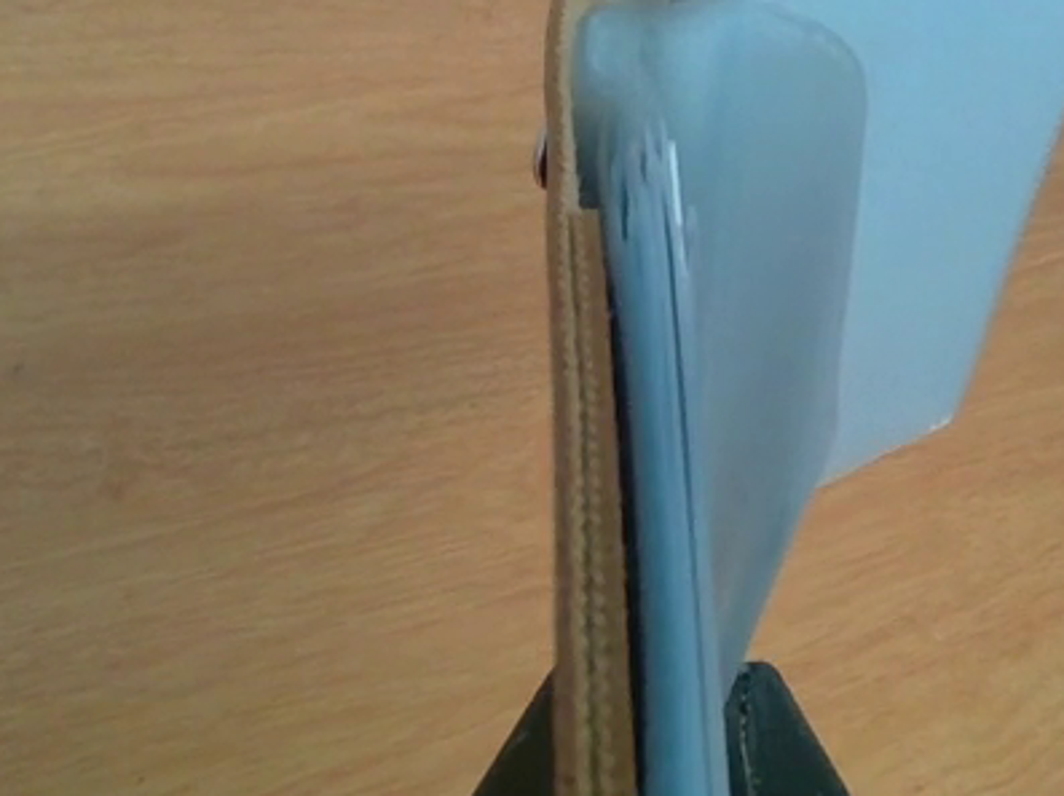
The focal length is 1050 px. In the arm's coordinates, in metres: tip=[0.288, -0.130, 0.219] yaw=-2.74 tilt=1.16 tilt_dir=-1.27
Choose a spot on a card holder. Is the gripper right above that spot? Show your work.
Card holder: pixel (612, 387)
Spot straight below the gripper: below the image
Offset right in the image: about -0.013 m
Offset up in the image: about 0.008 m
Image right, in the arm's axes = (cos(yaw), sin(yaw)) = (cos(-2.74), sin(-2.74)) = (-0.920, -0.391)
Image up, in the arm's axes = (-sin(yaw), cos(yaw)) = (0.391, -0.920)
Move = offset right * image right + offset up * image up = -0.013 * (-0.920, -0.391) + 0.008 * (0.391, -0.920) = (0.015, -0.002) m
New position = tip + move = (0.288, -0.130) + (0.015, -0.002) = (0.303, -0.132) m
Distance to move = sqrt(0.015^2 + (-0.002)^2) = 0.015 m
Lined up (within 0.02 m)? 0.015 < 0.02, so yes
